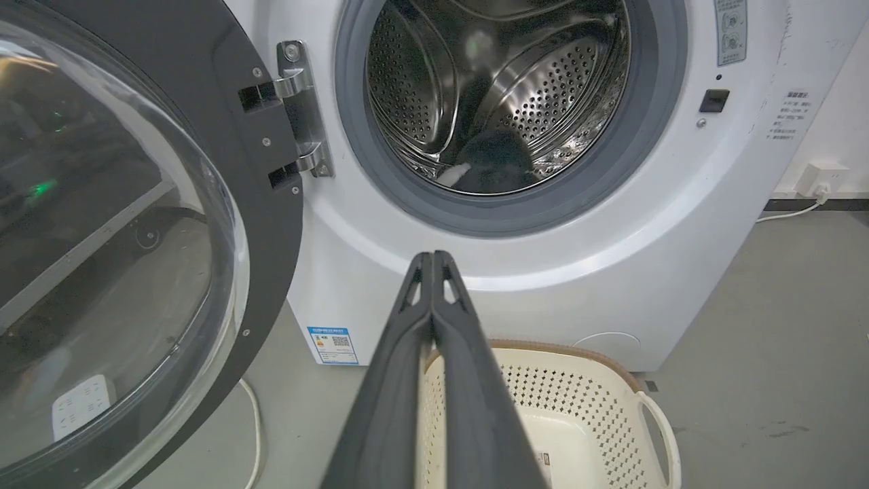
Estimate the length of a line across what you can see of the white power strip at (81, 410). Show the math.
True span ≈ 3.3 cm
Edge pixels: (69, 390), (89, 421)
Span in pixels = √((89 - 69)² + (421 - 390)²) = 37 px
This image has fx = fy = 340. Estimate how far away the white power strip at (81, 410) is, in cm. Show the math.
Distance from the camera = focal length · true span / span in pixels = 340 · 3.3 / 37 = 30.3 cm
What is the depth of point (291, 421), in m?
0.601
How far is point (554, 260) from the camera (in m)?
0.483
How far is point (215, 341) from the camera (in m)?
0.267
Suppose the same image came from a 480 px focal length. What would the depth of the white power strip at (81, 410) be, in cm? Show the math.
Distance from the camera = focal length · true span / span in pixels = 480 · 3.3 / 37 = 42.8 cm
